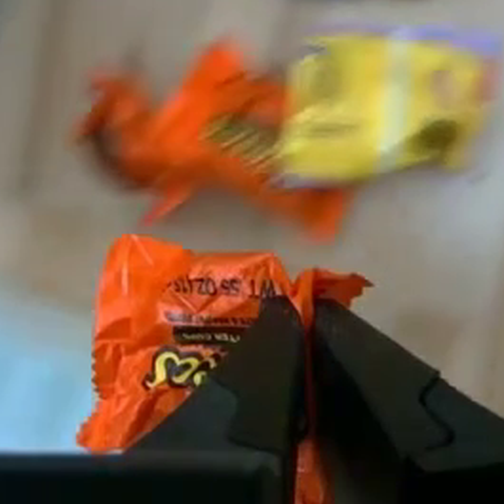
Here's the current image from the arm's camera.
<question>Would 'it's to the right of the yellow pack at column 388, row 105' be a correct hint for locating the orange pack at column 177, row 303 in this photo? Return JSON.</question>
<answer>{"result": "no"}</answer>
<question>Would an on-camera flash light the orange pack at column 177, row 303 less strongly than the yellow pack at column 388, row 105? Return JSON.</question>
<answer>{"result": "no"}</answer>
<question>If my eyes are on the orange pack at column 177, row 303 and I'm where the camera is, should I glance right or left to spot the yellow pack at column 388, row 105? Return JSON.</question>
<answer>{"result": "right"}</answer>
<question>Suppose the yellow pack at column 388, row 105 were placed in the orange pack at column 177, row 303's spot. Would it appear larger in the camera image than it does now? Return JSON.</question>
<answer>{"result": "yes"}</answer>
